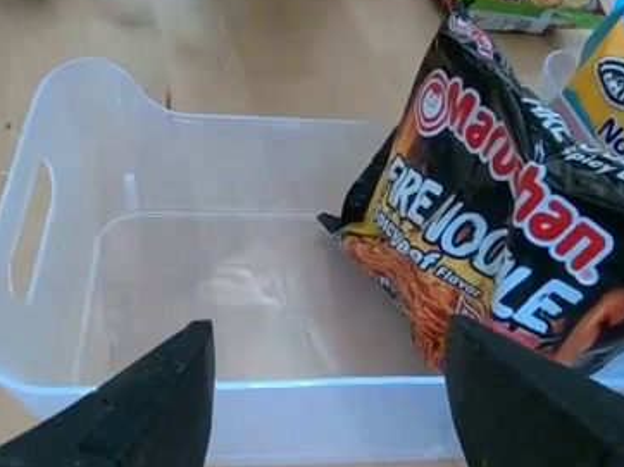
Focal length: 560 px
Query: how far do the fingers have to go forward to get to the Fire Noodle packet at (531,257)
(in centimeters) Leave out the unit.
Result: 5.3
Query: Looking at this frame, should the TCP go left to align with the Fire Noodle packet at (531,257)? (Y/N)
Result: N
